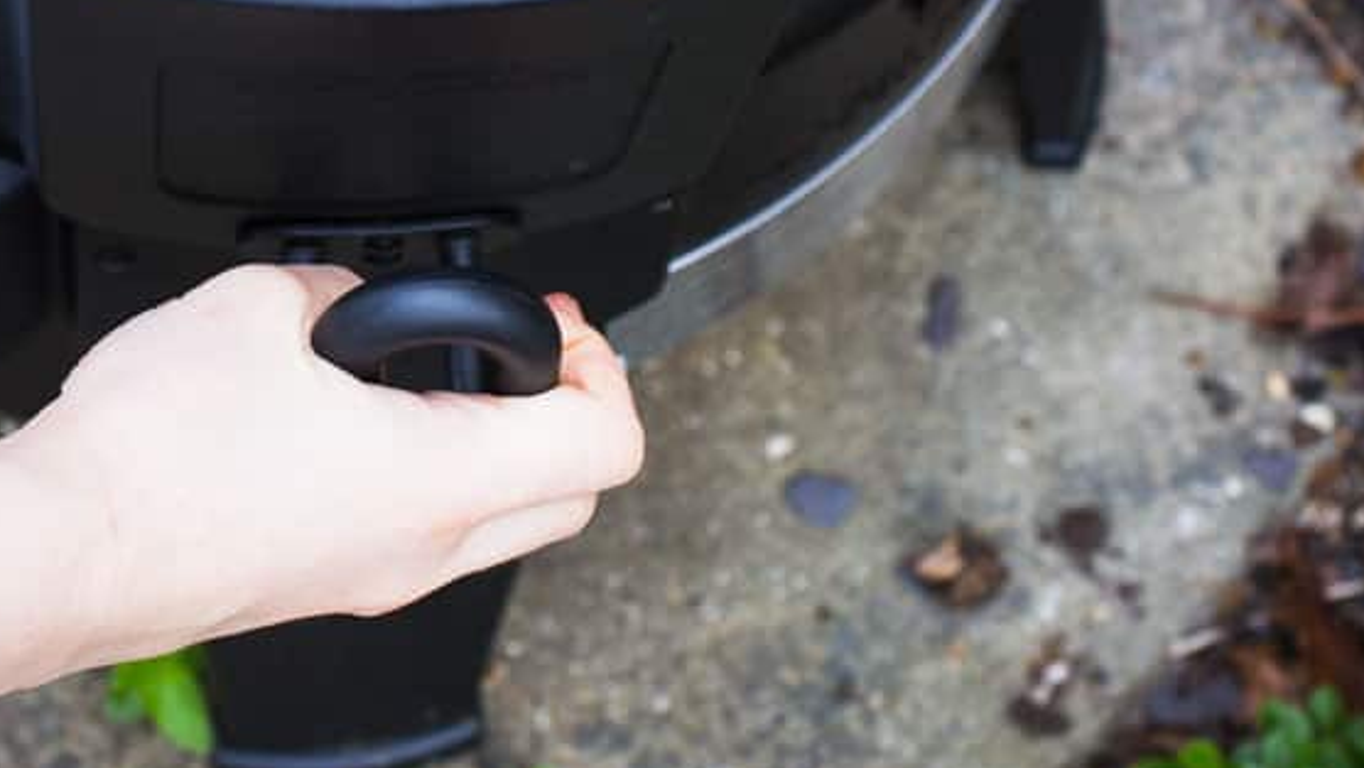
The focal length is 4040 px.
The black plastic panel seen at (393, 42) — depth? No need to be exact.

Approx. 77 cm

